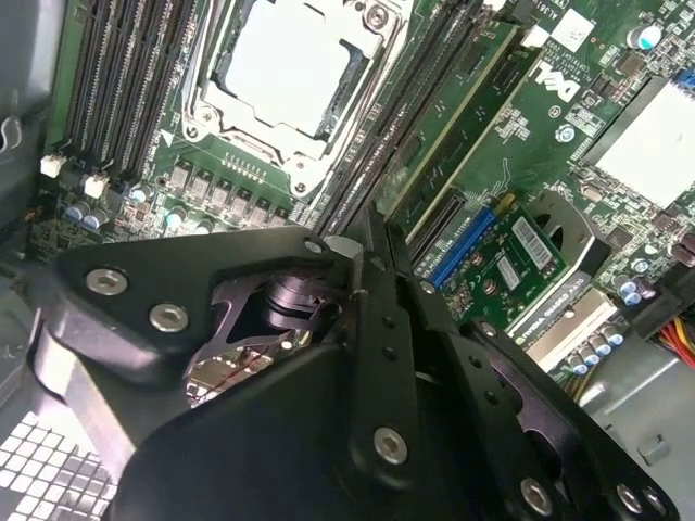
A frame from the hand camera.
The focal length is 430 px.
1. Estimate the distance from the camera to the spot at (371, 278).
11.8cm
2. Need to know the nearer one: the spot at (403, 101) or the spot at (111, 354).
the spot at (111, 354)
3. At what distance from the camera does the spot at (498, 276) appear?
18.0cm
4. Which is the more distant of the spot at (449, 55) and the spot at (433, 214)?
the spot at (433, 214)
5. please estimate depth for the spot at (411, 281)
13.2cm
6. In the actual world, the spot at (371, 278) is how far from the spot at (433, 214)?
10.5cm
